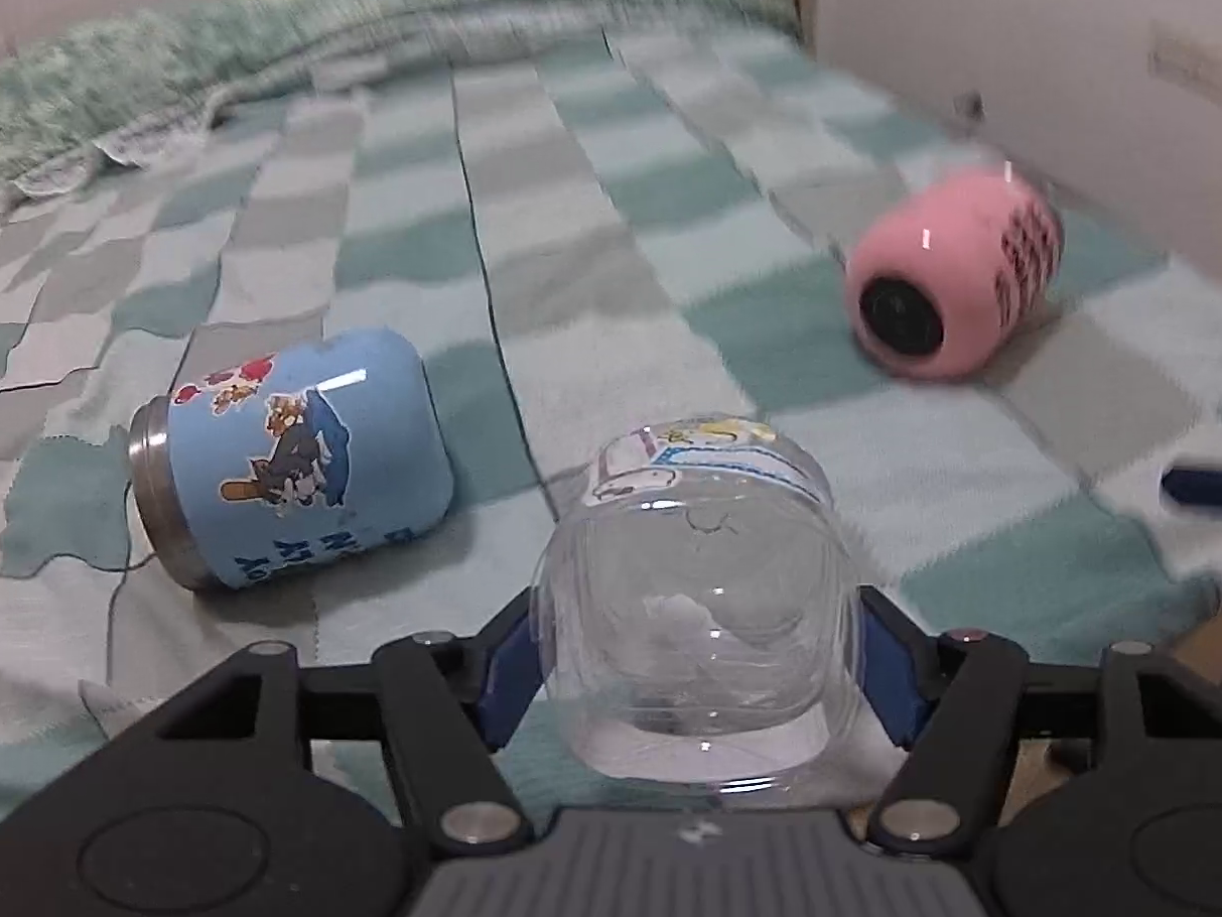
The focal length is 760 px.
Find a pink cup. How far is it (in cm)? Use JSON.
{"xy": [955, 265], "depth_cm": 31.2}
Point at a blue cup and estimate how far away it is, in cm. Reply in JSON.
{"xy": [305, 456], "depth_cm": 22.7}
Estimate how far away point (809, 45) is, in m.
2.283
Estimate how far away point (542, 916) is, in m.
0.048
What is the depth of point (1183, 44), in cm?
111.6
